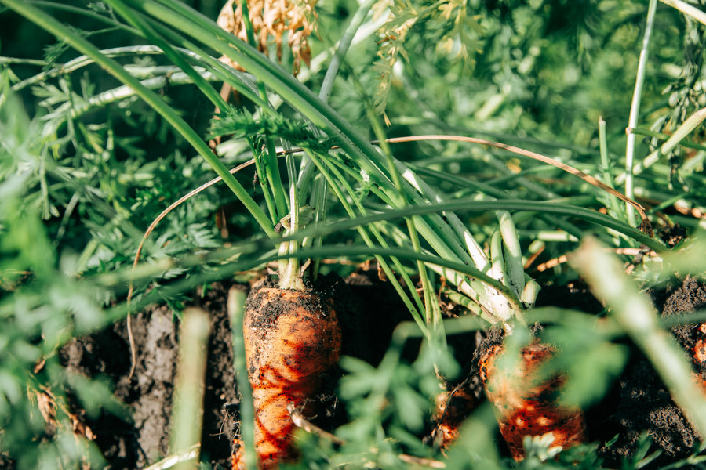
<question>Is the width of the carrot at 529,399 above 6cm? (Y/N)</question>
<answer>N</answer>
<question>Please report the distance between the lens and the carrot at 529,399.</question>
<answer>0.224m</answer>
